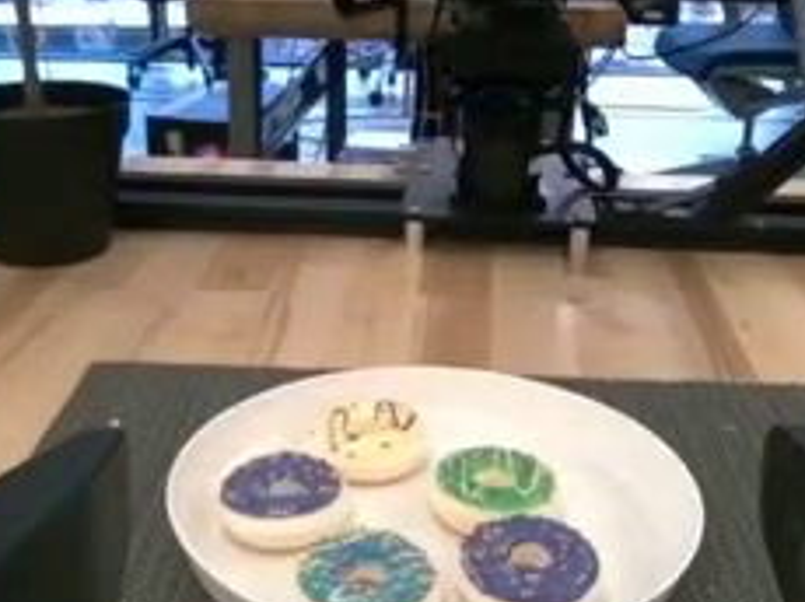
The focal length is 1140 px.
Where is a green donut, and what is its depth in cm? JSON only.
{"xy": [495, 481], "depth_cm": 42.5}
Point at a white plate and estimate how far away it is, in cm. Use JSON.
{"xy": [628, 481], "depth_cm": 44.7}
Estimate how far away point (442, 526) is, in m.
0.425
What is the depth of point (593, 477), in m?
0.461
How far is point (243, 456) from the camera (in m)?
0.459
